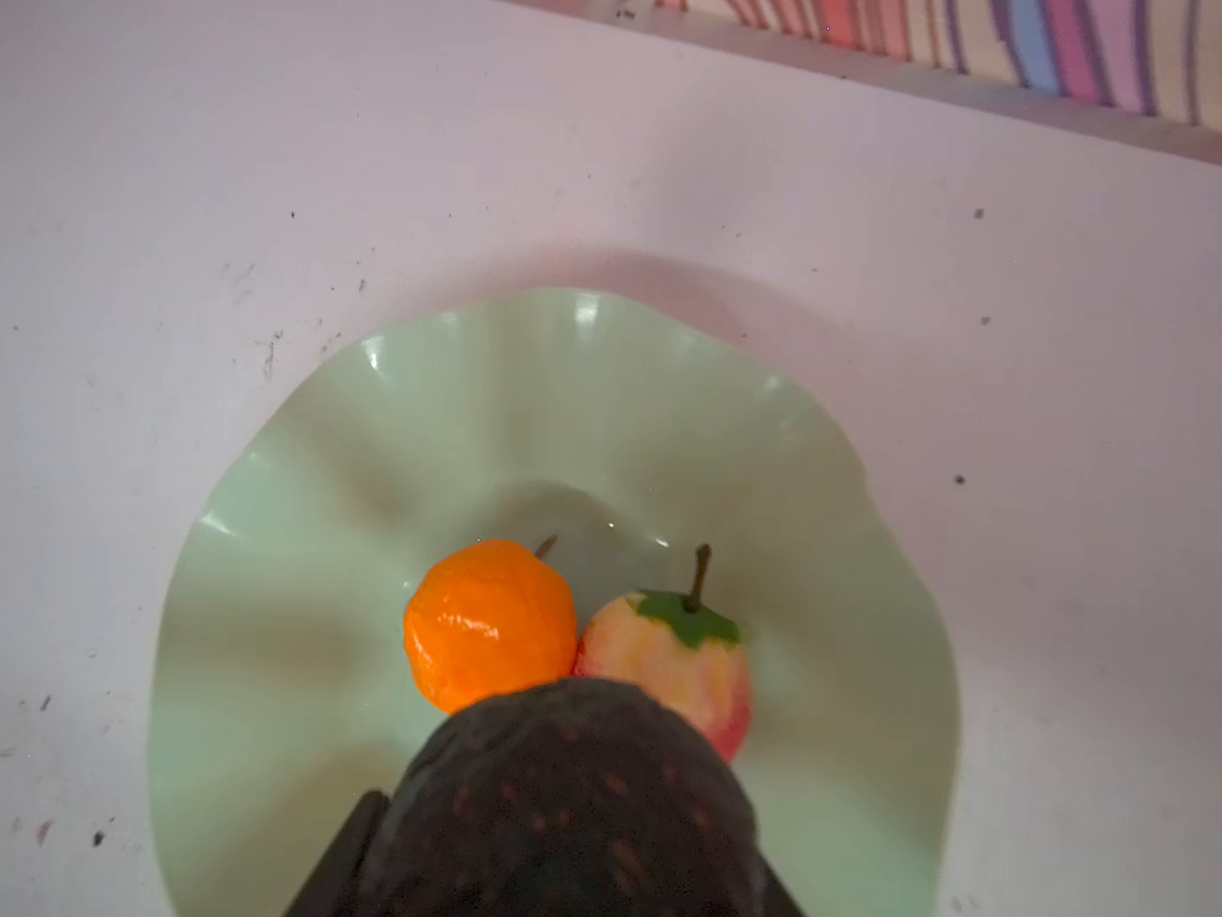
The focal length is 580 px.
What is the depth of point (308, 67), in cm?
30.5
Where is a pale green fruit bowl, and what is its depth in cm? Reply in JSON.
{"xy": [533, 414], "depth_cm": 21.6}
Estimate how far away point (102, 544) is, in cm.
25.4
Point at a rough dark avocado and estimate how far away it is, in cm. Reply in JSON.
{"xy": [562, 874], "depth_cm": 5.7}
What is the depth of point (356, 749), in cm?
21.1
